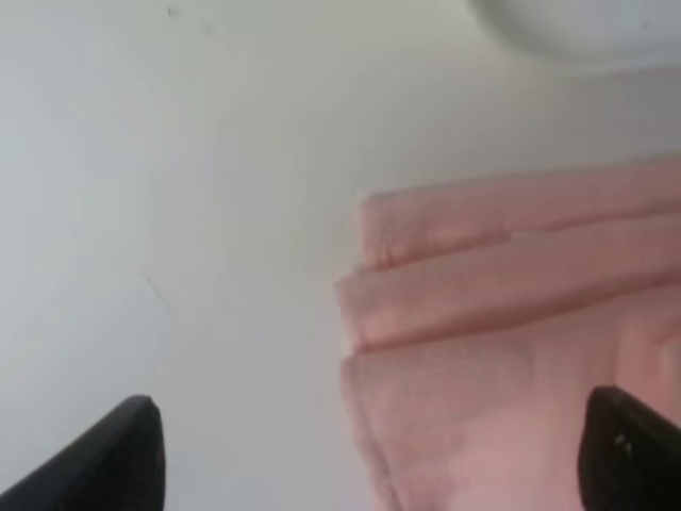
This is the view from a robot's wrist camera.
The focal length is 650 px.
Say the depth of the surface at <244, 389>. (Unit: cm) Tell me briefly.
About 19.4 cm from the camera.
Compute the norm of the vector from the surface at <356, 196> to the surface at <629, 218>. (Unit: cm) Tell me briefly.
It comes to 7.4 cm.
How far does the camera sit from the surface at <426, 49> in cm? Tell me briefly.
16.3 cm.
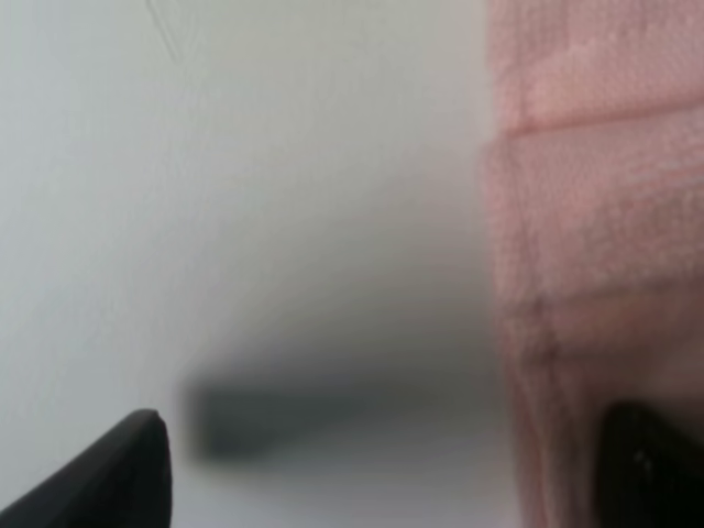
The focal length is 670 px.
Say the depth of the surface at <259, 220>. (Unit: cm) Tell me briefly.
About 11.7 cm from the camera.
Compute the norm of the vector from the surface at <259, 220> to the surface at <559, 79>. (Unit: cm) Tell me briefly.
It comes to 5.5 cm.
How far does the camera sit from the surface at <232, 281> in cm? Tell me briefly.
12.0 cm.
